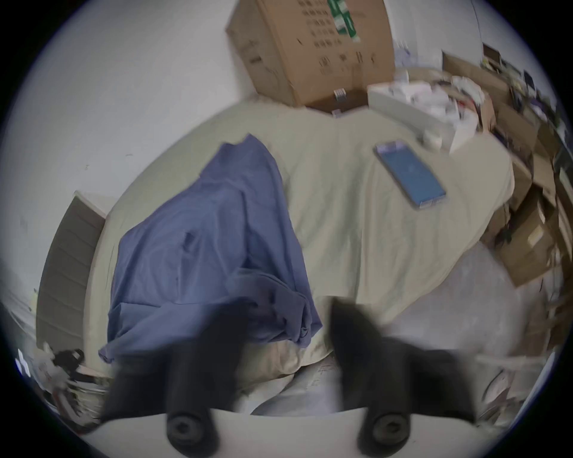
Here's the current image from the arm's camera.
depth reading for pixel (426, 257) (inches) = 6.7
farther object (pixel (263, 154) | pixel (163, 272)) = pixel (263, 154)
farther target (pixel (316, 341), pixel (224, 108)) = pixel (224, 108)
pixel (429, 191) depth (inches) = 8.0
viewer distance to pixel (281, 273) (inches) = 8.2
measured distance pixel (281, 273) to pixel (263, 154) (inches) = 11.0
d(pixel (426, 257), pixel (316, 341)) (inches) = 6.9
